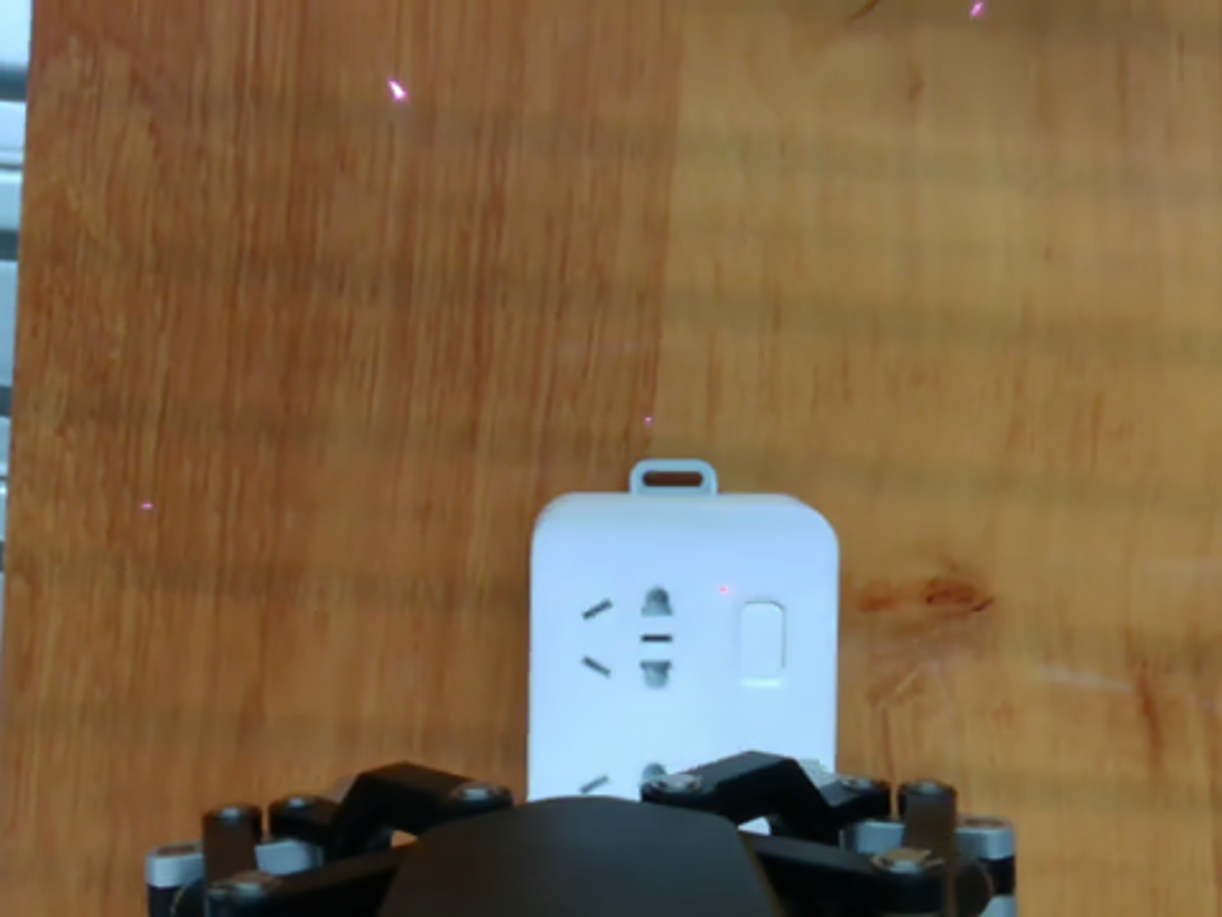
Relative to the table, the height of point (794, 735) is 0.028 m.
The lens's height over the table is 0.299 m.
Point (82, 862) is 0.000 m above the table.
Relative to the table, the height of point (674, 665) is 0.028 m.
